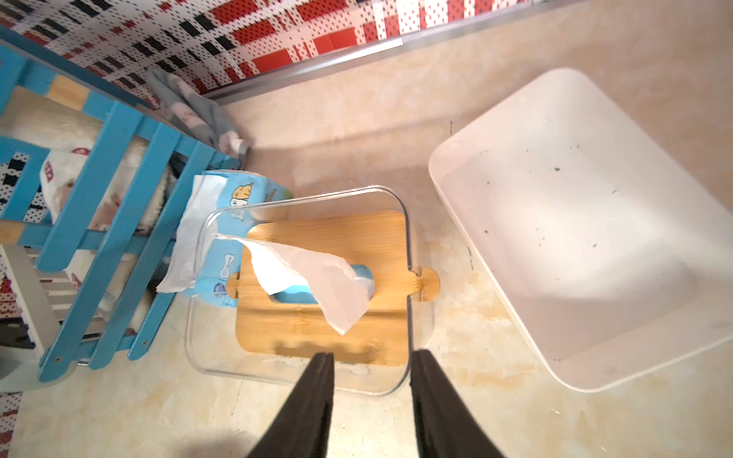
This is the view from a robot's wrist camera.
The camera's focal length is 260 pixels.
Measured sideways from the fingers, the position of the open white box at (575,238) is 170 millimetres to the right.
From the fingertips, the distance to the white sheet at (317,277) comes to 77 millimetres.
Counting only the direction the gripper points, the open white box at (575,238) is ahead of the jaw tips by 126 millimetres.
